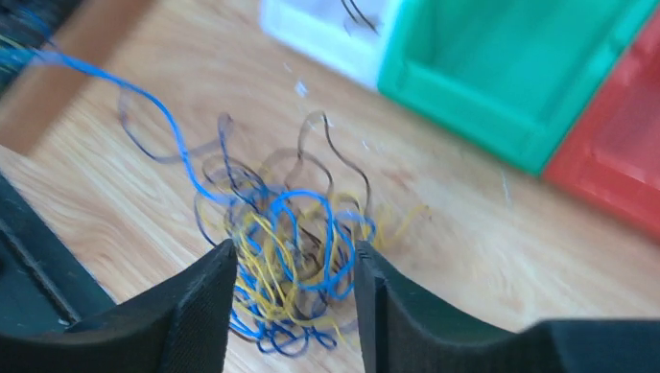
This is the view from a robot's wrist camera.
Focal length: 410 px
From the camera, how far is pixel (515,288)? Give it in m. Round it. It's 0.25 m away.
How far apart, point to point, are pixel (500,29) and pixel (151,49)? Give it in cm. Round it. I'd say 32 cm.
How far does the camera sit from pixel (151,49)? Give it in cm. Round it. 41 cm.
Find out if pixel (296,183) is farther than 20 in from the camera No.
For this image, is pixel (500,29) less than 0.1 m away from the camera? No.
